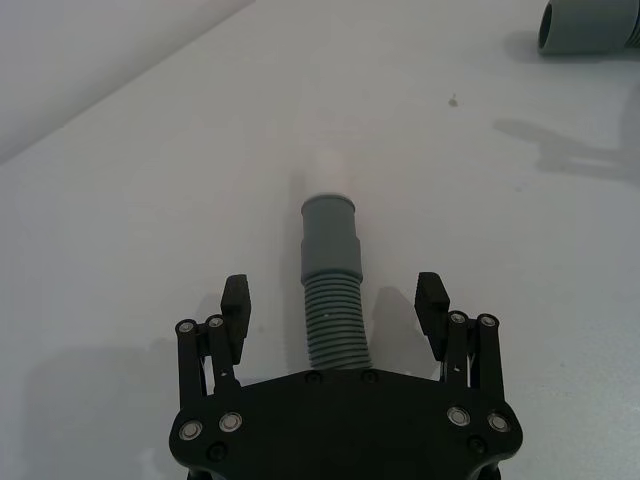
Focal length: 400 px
- distance camera point (282, 290)
[m]
= 0.159
- Camera-to-point (70, 75) range? [m]
= 0.222
- Depth to point (558, 393), please. [m]
= 0.137
- Kindly provide the distance between point (101, 465) and point (558, 393). [m]
= 0.159
- Need to know how much deeper point (415, 46) is than point (417, 323). [m]
= 0.069
- Let me know the depth of point (101, 465). [m]
= 0.131
- I need to know if point (401, 186) is closer than 0.07 metres to the camera.
= No
- how far point (417, 323) from point (415, 46)
[m]
= 0.158
